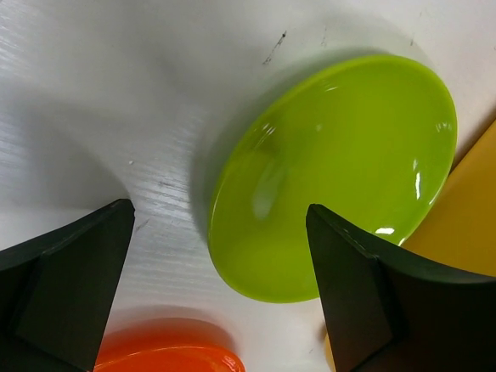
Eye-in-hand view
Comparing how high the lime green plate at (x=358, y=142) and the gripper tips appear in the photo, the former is higher.
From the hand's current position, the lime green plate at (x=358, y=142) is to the right.
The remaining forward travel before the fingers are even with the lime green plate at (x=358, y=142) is 1.7 inches.
